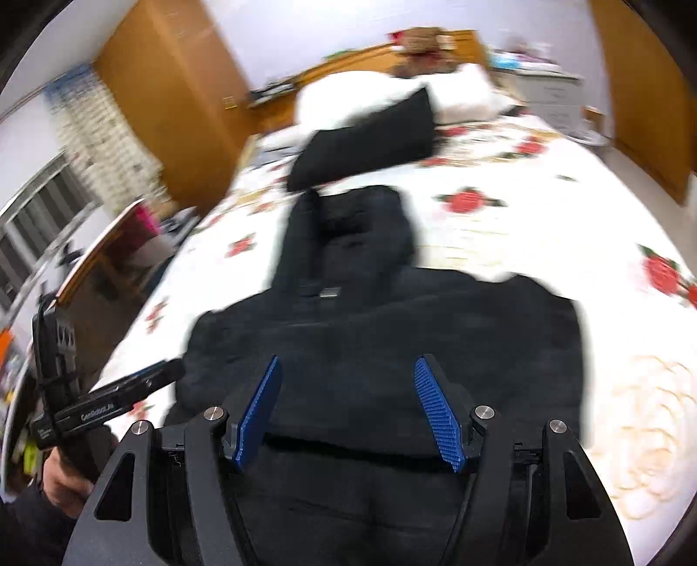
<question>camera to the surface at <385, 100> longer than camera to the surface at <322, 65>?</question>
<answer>no</answer>
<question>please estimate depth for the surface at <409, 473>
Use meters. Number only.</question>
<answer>0.171</answer>
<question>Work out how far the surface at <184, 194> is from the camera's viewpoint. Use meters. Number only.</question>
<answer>1.500</answer>
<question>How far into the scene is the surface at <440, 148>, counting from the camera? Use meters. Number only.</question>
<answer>0.697</answer>
